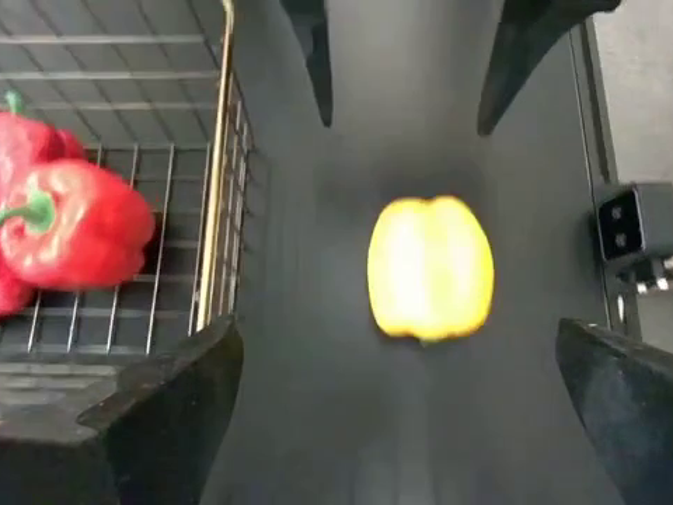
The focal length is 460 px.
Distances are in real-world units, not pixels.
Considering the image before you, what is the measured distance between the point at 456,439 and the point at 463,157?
20.0cm

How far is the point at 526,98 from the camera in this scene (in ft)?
1.122

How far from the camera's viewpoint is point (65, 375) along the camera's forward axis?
12.77 inches

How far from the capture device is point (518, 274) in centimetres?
31.4

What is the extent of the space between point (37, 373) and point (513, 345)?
332 millimetres

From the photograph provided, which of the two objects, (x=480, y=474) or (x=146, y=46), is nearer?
(x=480, y=474)

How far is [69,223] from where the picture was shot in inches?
10.25

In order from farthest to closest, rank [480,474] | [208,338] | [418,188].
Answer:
[418,188] > [480,474] > [208,338]

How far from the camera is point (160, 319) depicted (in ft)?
1.074

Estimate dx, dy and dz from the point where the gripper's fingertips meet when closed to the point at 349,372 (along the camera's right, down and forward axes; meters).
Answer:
(-0.007, 0.062, 0.201)

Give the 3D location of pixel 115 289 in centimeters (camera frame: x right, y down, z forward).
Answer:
(-15.8, 2.7, 33.3)

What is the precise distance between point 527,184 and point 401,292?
5.85 inches

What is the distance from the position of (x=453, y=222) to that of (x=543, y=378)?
5.15 inches

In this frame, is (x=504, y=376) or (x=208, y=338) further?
(x=504, y=376)

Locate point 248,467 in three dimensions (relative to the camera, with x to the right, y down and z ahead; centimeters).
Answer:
(-5.8, 14.3, 30.2)

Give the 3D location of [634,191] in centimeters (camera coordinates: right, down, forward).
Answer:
(18.5, -3.8, 27.1)

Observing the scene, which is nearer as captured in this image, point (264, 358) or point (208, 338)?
point (208, 338)

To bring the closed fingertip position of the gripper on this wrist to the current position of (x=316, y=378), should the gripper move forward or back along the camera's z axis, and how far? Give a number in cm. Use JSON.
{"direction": "forward", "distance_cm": 20.2}

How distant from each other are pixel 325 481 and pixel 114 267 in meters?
0.189

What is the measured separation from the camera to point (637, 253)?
0.267 meters

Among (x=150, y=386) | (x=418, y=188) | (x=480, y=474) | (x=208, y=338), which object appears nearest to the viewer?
(x=150, y=386)

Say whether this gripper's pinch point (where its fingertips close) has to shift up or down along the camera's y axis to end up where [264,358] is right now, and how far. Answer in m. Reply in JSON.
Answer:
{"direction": "down", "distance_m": 0.053}

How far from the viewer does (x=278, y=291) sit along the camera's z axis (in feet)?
1.067

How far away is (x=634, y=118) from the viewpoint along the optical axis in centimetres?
121.2

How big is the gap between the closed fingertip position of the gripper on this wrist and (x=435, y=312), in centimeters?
14.6

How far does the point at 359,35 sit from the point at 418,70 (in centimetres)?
5.6

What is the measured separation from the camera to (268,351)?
12.48 inches
